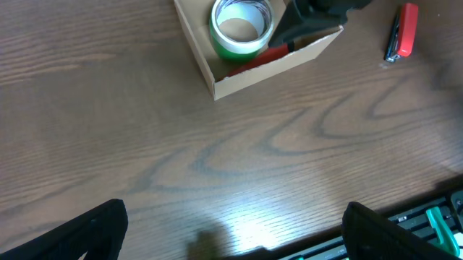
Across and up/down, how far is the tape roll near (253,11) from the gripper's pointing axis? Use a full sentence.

Aligning the claw with the tape roll near (253,11) in the tool frame takes 32 millimetres to the right and 79 millimetres up.

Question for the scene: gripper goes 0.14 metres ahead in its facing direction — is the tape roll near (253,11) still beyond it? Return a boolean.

true

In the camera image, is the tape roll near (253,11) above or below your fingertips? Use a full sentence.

The tape roll near (253,11) appears above the fingertips in the camera image.

